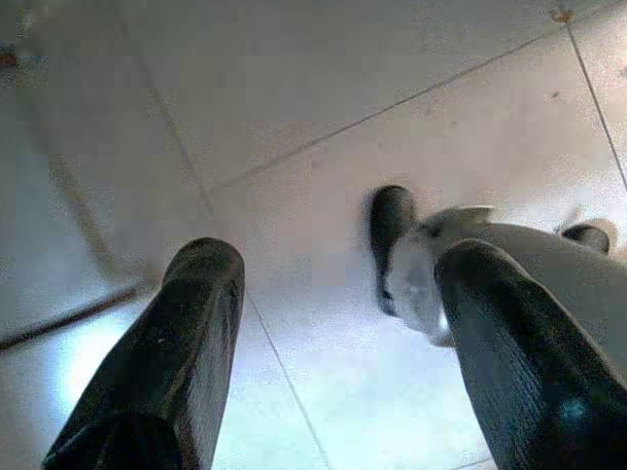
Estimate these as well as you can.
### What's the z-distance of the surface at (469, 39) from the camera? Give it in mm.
585

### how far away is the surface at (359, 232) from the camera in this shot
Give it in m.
0.633

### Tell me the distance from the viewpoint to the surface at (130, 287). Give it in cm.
69.2

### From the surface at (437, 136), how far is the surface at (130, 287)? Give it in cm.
53.9

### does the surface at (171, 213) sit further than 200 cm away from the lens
No.

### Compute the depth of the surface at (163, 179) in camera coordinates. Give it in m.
0.665

